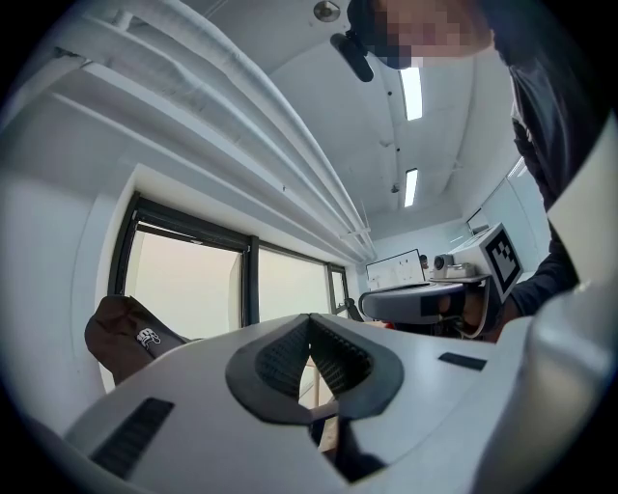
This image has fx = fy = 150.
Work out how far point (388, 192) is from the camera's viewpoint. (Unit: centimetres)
274.7 cm
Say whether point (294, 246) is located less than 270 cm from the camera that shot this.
yes
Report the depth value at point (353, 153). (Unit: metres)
1.892 m
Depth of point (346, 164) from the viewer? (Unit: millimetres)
2075 mm
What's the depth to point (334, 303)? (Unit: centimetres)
239.2 cm
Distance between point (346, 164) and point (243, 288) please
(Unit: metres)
2.213 m
